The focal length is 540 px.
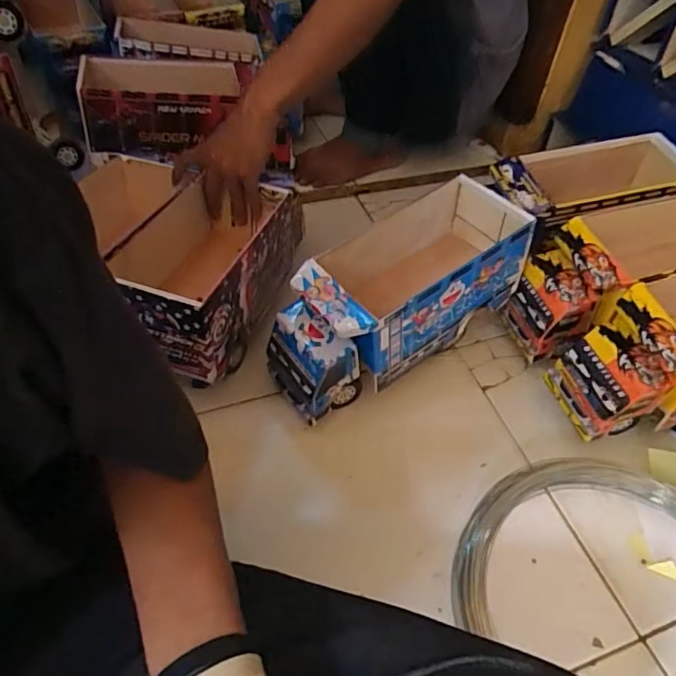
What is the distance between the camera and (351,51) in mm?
630

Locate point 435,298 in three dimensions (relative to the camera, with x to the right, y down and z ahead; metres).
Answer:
(0.109, -0.044, 0.610)

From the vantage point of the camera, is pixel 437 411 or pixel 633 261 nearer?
pixel 437 411

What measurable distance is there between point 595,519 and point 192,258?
634 mm

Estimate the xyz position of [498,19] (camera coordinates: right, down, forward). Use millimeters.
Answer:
(310, -615, 1051)

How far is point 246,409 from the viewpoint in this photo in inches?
26.97

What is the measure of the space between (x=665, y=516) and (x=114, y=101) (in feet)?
3.038

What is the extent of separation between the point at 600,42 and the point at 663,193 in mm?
334

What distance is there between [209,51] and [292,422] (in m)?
0.661

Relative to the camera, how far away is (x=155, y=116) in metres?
0.848

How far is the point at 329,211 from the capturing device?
102.4 centimetres

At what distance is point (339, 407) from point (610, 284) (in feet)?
1.180

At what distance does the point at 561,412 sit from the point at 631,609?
23.1cm

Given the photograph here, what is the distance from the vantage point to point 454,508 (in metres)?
0.616

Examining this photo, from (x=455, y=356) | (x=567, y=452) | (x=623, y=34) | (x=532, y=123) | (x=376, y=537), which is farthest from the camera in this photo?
(x=532, y=123)

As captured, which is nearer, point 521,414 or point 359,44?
point 359,44

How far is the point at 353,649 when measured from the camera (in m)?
0.323

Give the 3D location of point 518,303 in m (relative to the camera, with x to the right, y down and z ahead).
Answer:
(0.247, -0.048, 0.743)

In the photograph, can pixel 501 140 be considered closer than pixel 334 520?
No

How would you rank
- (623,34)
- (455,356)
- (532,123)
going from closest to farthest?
(455,356) → (623,34) → (532,123)

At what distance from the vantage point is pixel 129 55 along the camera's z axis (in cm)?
89.6

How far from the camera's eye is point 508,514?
620 millimetres

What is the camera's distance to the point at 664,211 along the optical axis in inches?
29.51
